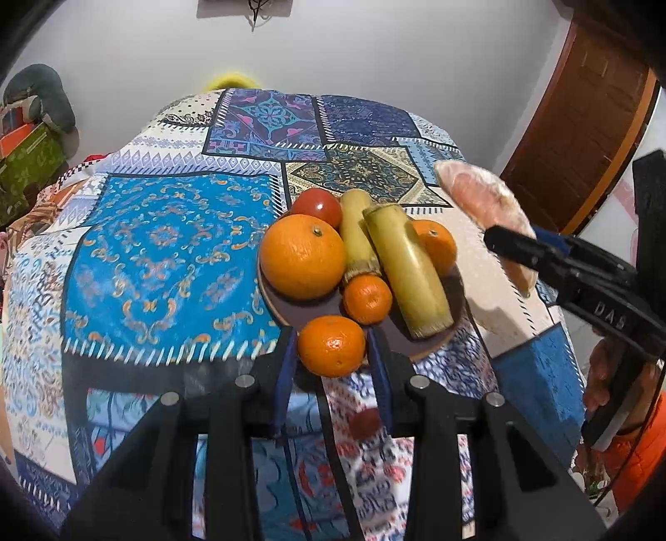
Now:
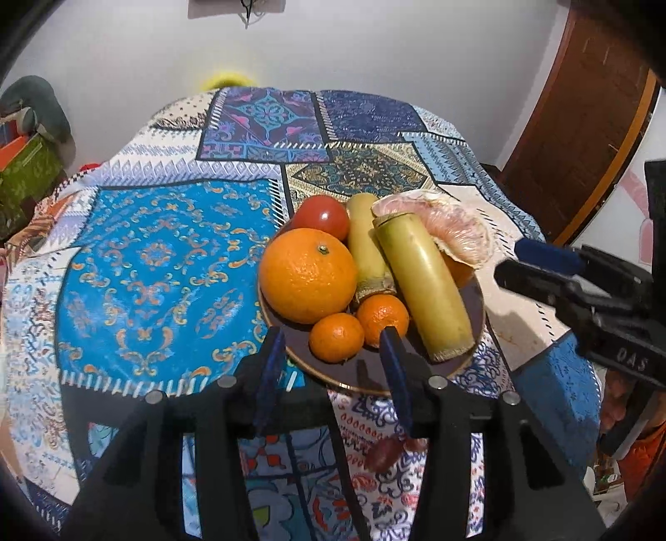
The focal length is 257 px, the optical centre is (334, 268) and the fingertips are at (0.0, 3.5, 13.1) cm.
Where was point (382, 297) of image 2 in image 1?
[368, 278]
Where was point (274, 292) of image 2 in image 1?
[272, 269]
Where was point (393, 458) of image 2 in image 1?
[376, 428]
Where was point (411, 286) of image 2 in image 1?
[394, 269]
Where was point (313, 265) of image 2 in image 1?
[308, 244]
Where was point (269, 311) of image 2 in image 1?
[267, 287]
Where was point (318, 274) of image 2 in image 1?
[312, 252]
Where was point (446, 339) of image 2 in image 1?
[424, 317]
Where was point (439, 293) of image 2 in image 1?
[419, 275]
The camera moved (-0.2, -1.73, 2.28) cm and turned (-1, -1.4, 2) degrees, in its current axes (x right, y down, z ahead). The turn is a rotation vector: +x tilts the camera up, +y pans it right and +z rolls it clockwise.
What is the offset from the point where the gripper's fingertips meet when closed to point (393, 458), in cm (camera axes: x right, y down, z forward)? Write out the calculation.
In image 1: (376, 428)
Lens distortion: too large to triangulate
Depth by eye ~ 13.0 cm
Right of the camera ~ 3.8 cm
Down from the camera ~ 12.4 cm
From the fingertips = (right, down, depth) - fingertips = (3.8, 12.4, 13.0) - (0.0, 3.5, 13.1) = (3.8, 8.9, -0.1) cm
Between the fingers? no
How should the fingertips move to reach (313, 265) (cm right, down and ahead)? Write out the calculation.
In image 1: (308, 244)
Lens distortion: small
Corrected for the turn = (308, 244) rotated by (1, 1.4, -2) degrees = (313, 240)
Shift in y = 240 - 265 = -25 px
Pixels from centre = 240 - 268 = -28 px
Depth = (focal length * move down - pixels from centre * move ahead) / shift = (257 * (-1.73) - (-28) * 2.28) / (-25) = (-444.61 - (-63.84)) / (-25) = -380.77 / (-25) = 15.2 cm
Right of the camera = (x - centre x) * depth / focal length = (313 - 334) * 15.2 / 257 = -1.2 cm
Down from the camera = (y - centre y) * depth / focal length = (265 - 268) * 15.2 / 257 = -0.2 cm
From the fingertips = (right, down, depth) - fingertips = (-1.2, -0.2, 15.2) - (0.0, 3.5, 13.1) = (-1.2, -3.7, 2.1) cm
Between the fingers? no
